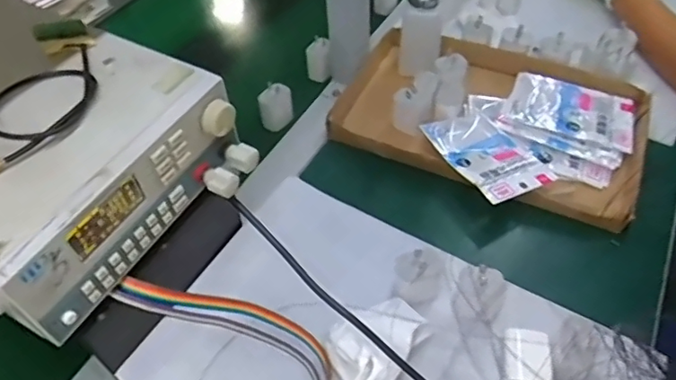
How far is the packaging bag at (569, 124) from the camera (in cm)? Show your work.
Edge pixels: (503, 104), (634, 141)
True span ~ 17.1 cm
Span in the image = sqrt((634 - 503)**2 + (141 - 104)**2) = 136 px
Focal length ~ 550 px
Distance = focal length * true span / span in the image = 550 * 17.1 / 136 = 69.2 cm
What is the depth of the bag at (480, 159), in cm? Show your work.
Edge pixels: (421, 126), (556, 178)
True span ~ 17.0 cm
Span in the image = sqrt((556 - 421)**2 + (178 - 126)**2) = 145 px
Distance = focal length * true span / span in the image = 550 * 17.0 / 145 = 64.5 cm
